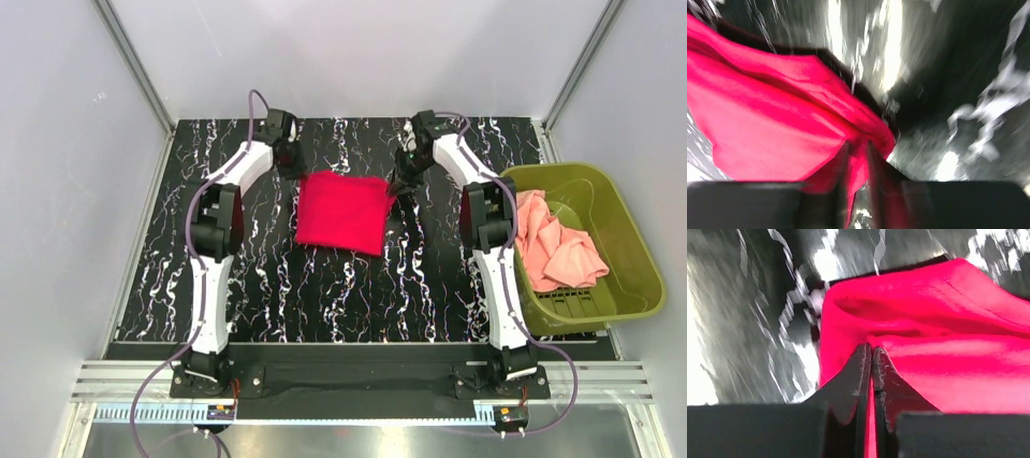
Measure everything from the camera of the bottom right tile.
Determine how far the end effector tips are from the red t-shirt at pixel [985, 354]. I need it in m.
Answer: 0.077 m
